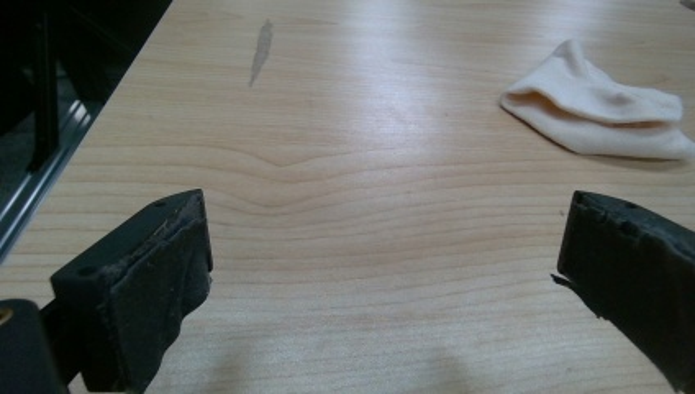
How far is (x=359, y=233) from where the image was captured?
0.470 feet

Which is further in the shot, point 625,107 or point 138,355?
point 625,107

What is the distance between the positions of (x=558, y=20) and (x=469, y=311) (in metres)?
0.325

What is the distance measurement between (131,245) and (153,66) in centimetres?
18.5

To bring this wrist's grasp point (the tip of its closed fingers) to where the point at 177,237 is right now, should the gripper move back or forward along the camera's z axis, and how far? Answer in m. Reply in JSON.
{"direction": "back", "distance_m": 0.039}

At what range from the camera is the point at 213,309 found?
11.7 centimetres

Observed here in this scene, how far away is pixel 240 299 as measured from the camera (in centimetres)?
12.0

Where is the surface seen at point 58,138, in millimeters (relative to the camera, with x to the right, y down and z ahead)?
(-838, -169, 1021)

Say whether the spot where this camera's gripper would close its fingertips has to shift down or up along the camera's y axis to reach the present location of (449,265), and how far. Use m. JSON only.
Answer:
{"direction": "down", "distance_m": 0.024}

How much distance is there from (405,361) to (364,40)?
222 millimetres

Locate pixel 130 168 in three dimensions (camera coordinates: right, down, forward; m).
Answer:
(-0.094, -0.013, 0.154)

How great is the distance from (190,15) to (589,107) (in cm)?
26.8

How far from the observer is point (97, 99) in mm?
1160

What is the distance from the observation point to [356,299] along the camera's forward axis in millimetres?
125

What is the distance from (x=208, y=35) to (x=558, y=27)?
29.7cm

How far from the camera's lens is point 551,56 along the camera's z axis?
24.8 centimetres

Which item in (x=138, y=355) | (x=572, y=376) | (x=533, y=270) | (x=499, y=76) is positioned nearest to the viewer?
(x=138, y=355)

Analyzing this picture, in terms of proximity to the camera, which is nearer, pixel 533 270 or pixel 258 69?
pixel 533 270

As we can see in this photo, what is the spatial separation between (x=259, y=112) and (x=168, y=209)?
4.83 inches

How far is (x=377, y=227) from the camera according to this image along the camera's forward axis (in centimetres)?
14.6

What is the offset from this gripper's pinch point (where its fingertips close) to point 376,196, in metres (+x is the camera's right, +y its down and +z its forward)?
(0.003, -0.002, 0.046)

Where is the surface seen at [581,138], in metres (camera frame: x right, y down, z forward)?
(0.127, -0.032, 0.192)

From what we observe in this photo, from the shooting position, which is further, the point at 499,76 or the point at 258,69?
the point at 499,76

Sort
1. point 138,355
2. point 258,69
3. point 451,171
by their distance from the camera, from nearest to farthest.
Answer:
point 138,355 → point 451,171 → point 258,69

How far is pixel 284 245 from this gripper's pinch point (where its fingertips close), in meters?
0.045

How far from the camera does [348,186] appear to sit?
6.30 inches

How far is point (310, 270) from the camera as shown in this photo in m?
0.130
